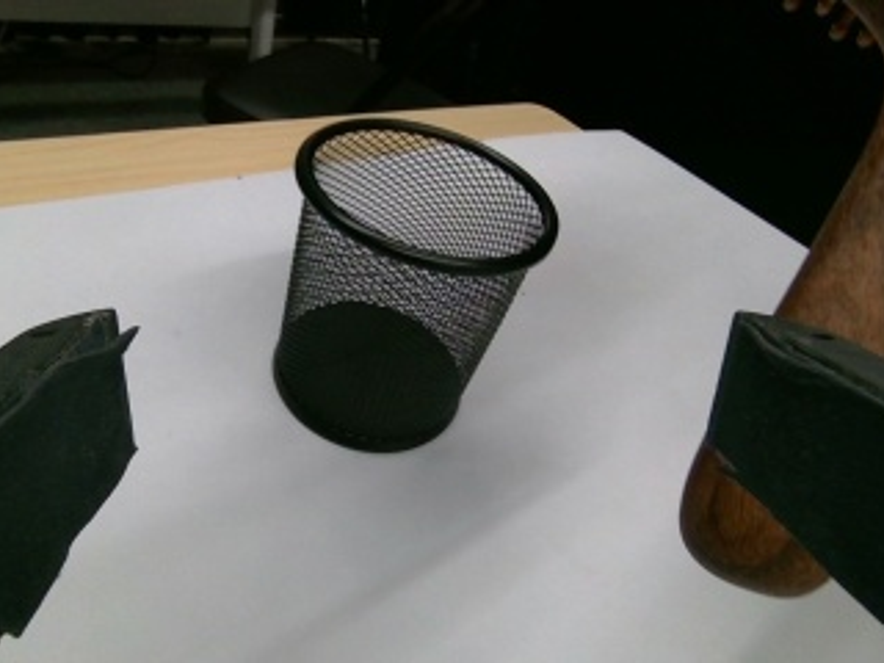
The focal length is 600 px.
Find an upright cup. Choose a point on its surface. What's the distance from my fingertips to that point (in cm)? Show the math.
Where the fingertips would meet: pixel (434, 342), depth ≈ 11.2 cm
Upright cup: pixel (404, 291), depth ≈ 18.2 cm
Forward = object depth − fingertip depth = 18.2 − 11.2 = 7.0 cm
Right of the fingertips ≈ -0.3 cm
Down from the fingertips ≈ -1.4 cm
Distance = √(forward² + right² + down²) = √(7.0² + (-0.3)² + (-1.4)²) = 7.1 cm
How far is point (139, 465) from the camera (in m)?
0.210
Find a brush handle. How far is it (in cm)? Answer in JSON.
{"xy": [874, 236], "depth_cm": 11.4}
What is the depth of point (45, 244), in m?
0.279
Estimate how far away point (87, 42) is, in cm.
184.2
